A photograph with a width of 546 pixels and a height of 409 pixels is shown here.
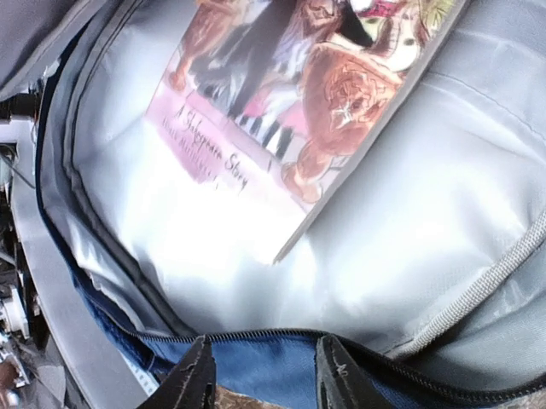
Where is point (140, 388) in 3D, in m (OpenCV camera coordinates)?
(-0.176, 0.259, 0.330)

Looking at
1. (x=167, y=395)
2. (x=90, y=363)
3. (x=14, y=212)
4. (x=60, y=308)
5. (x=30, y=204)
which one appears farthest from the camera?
(x=14, y=212)

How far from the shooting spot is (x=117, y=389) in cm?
37.8

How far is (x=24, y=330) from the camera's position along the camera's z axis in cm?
72.6

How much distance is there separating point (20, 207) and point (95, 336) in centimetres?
55.6

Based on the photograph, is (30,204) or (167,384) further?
(30,204)

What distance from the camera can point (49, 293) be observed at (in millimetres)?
528

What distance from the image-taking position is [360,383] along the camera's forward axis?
0.208 feet

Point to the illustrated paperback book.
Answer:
[281, 102]

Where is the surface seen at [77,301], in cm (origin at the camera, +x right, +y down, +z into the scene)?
(-32.5, 16.6, 41.6)

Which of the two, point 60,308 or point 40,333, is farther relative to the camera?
point 40,333

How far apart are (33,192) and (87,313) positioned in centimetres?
36.1

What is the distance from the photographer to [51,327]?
1.872ft

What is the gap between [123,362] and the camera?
1.130 ft

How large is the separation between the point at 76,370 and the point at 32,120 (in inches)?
22.49

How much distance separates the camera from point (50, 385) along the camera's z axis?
65.5 cm

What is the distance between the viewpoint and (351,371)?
6.9 centimetres

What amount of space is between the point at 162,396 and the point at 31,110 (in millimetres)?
683
